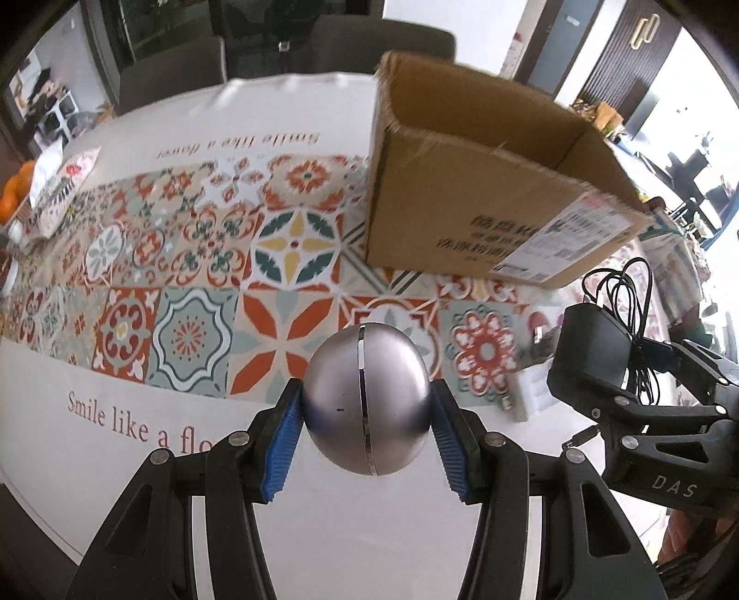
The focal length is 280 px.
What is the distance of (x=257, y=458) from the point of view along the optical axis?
6.9 centimetres

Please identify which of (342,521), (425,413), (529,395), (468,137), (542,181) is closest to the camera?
(425,413)

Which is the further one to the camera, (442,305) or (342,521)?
(442,305)

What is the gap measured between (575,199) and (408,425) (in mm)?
173

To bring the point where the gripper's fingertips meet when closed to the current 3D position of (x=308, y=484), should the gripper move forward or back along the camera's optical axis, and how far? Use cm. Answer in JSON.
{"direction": "forward", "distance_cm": 5.8}

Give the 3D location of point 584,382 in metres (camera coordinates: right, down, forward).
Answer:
(0.101, 0.032, 0.100)

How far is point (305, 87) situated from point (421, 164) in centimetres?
43.2

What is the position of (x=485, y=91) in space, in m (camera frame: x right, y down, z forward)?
(0.112, -0.209, 0.189)

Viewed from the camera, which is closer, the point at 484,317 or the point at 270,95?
the point at 484,317

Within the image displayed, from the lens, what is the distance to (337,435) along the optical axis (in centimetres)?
9.6

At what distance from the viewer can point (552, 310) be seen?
26.3cm

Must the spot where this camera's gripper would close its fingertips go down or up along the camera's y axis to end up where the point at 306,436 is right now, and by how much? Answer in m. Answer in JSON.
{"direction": "down", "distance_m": 0.061}

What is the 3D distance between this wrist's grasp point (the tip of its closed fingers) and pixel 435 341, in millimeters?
125

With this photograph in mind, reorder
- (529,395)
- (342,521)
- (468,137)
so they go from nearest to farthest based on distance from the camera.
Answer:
(342,521)
(529,395)
(468,137)

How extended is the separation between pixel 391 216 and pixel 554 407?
23.5 cm

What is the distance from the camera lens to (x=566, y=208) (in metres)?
0.15

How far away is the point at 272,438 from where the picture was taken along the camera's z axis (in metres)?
0.08

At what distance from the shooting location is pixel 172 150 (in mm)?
308

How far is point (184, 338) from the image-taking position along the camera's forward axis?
219mm

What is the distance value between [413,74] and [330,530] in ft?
1.29

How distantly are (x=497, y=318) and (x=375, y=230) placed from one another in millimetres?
145

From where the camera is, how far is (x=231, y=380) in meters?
0.21

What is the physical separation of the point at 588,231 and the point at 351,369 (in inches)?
8.21

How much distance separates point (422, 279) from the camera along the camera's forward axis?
0.852 feet

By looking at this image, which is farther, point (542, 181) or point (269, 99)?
point (269, 99)

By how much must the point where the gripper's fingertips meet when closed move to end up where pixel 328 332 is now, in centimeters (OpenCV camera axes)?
(-3.2, -1.9, 10.3)

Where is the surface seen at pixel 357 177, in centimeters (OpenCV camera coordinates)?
(-1.1, -15.6, 30.0)
